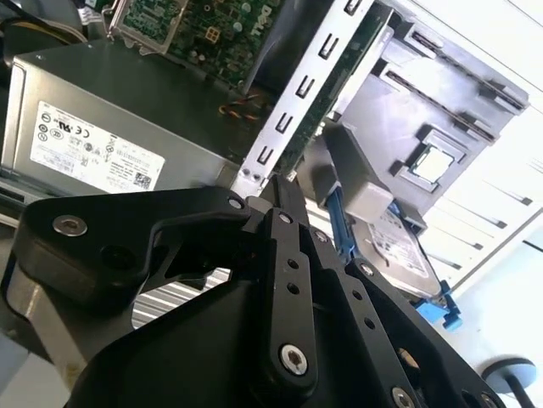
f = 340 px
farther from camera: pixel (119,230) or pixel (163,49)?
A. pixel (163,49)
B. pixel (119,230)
A.
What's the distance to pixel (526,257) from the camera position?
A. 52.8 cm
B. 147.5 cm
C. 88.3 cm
B.
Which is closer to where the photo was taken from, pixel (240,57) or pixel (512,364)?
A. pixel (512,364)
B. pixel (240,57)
B.
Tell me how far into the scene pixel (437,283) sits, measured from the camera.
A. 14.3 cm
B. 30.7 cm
B.
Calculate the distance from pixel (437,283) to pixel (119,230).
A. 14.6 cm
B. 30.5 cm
B.
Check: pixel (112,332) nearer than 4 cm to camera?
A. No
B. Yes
A.
